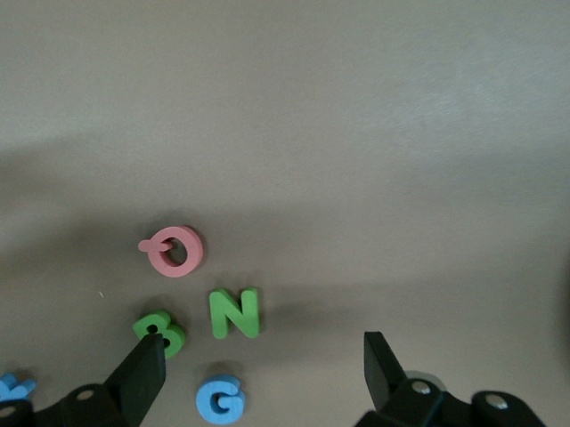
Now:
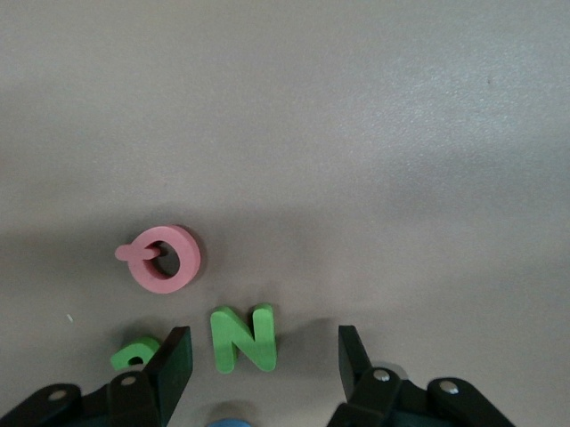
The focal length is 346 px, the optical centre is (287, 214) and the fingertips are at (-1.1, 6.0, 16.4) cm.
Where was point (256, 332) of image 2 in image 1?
[244, 308]
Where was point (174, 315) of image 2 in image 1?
[181, 294]
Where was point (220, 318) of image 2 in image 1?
[217, 297]
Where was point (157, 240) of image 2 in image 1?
[170, 237]
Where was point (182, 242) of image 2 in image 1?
[189, 239]
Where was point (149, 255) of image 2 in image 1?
[163, 248]
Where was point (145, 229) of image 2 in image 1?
[161, 228]
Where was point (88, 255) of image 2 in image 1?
[117, 246]
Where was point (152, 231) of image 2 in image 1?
[166, 230]
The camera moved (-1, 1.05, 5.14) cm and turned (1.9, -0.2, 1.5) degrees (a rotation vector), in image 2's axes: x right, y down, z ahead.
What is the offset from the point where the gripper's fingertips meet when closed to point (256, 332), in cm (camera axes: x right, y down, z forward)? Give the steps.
Match in image 1: (244, 308)
Lens distortion: small
Corrected for the turn = (244, 308) rotated by (-1.9, 0.2, -1.5) degrees = (247, 321)
Parallax in y = 321 − 332 = -11 px
Pixels from centre = 321 − 214 = 107 px
Depth = (focal length × move down − pixels from centre × move ahead) ÷ parallax = (346 × 1.05 − 107 × 5.14) ÷ (-11) = (363.3 − 549.98) ÷ (-11) = -186.68 ÷ (-11) = 17.0 cm
Right of the camera = (x − centre x) × depth ÷ focal length = (256 − 287) × 17.0 ÷ 346 = -1.5 cm
Down from the camera = (y − centre y) × depth ÷ focal length = (332 − 214) × 17.0 ÷ 346 = 5.8 cm
Offset = (right, down, depth) − fingertips = (-1.5, 5.8, 17.0) − (-1.1, 6.0, 16.4) = (-0.4, -0.2, 0.6) cm
Between the fingers? maybe
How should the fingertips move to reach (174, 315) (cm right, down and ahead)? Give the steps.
Match in image 1: (181, 294)
Lens distortion: small
Corrected for the turn = (181, 294) rotated by (-1.9, 0.2, -1.5) degrees = (184, 309)
Parallax in x = 184 − 174 = 10 px
Pixels from centre = 184 − 287 = -103 px
Depth = (focal length × move right − pixels from centre × move ahead) ÷ parallax = (346 × (-1) − (-103) × 5.14) ÷ 10 = (-346 − (-529.42)) ÷ 10 = 183.42 ÷ 10 = 18.3 cm
Right of the camera = (x − centre x) × depth ÷ focal length = (174 − 287) × 18.3 ÷ 346 = -6.0 cm
Down from the camera = (y − centre y) × depth ÷ focal length = (315 − 214) × 18.3 ÷ 346 = 5.3 cm
Offset = (right, down, depth) − fingertips = (-6.0, 5.3, 18.3) − (-1.1, 6.0, 16.4) = (-4.9, -0.7, 1.9) cm
Between the fingers? no
